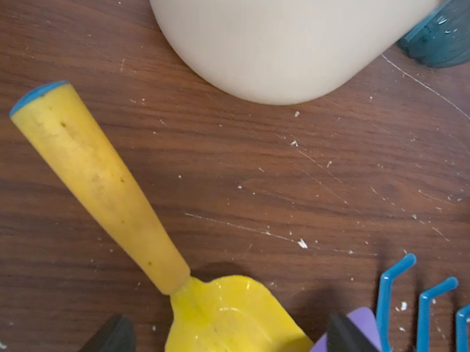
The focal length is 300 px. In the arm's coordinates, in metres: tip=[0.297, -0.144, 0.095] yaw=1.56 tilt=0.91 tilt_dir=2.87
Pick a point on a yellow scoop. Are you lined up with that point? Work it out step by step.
Yellow scoop: pixel (229, 337)
Spot straight below the gripper: (187, 307)
Gap right in the picture ≈ 0.023 m
Gap up in the picture ≈ -0.014 m
Picture right, in the arm's axes = (cos(yaw), sin(yaw)) = (cos(1.56), sin(1.56)) = (0.011, 1.000)
Picture up, in the arm's axes = (-sin(yaw), cos(yaw)) = (-1.000, 0.011)
Move = gap right * picture right + gap up * picture up = 0.023 * (0.011, 1.000) + (-0.014) * (-1.000, 0.011) = (0.014, 0.023) m
Goal = tip + move = (0.297, -0.144) + (0.014, 0.023) = (0.311, -0.121) m
Distance to move = sqrt(0.014^2 + 0.023^2) = 0.027 m
Lined up (within 0.02 m)? 0.027 >= 0.02, so no
